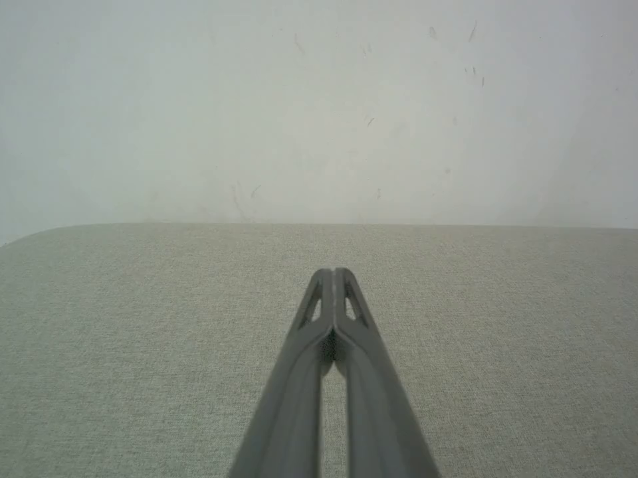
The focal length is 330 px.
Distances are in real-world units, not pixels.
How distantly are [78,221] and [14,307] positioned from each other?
0.412 meters

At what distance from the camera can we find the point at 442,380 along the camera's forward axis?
22.3cm

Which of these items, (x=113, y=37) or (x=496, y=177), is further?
(x=496, y=177)

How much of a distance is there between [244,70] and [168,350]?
452 mm

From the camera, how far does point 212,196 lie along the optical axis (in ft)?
2.096

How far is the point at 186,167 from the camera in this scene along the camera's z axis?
61.0 centimetres

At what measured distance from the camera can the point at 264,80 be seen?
54.1 centimetres

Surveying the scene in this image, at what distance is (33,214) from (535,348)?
849 millimetres

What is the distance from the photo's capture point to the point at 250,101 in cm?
55.6

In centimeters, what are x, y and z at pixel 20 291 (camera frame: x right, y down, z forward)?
(-29.9, 5.3, 33.4)

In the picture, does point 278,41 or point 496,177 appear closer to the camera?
point 278,41

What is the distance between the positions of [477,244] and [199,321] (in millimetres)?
344

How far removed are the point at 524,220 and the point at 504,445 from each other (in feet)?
1.937

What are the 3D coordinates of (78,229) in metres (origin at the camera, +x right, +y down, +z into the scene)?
(-0.340, -0.013, 0.477)

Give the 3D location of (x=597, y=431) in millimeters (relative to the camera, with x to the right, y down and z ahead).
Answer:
(180, 126, 186)

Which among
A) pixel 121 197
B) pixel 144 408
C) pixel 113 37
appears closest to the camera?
pixel 144 408

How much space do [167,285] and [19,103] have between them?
49.5 cm

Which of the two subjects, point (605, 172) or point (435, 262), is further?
point (605, 172)

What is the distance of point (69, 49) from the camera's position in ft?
1.705

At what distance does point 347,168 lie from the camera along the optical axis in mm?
609

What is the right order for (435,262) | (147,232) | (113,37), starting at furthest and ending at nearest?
(113,37) > (147,232) > (435,262)

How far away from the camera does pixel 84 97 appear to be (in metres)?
0.553

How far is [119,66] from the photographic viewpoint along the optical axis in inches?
20.91
